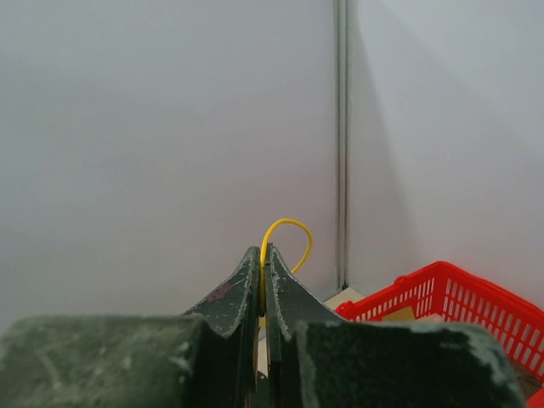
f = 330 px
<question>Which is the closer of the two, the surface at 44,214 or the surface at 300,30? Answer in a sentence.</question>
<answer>Of the surface at 44,214 and the surface at 300,30, the camera is closer to the surface at 44,214.</answer>
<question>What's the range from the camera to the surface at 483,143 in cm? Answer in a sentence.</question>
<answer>The photo places the surface at 483,143 at a depth of 66.6 cm.</answer>
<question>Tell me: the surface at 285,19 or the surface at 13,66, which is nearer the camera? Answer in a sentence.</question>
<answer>Depth-wise, of the surface at 285,19 and the surface at 13,66, the nearer is the surface at 13,66.</answer>
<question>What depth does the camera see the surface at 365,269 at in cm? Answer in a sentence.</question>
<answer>The distance between the camera and the surface at 365,269 comes out to 106.7 cm.</answer>
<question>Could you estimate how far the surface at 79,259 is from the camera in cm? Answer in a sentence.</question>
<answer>The depth of the surface at 79,259 is 65.4 cm.</answer>
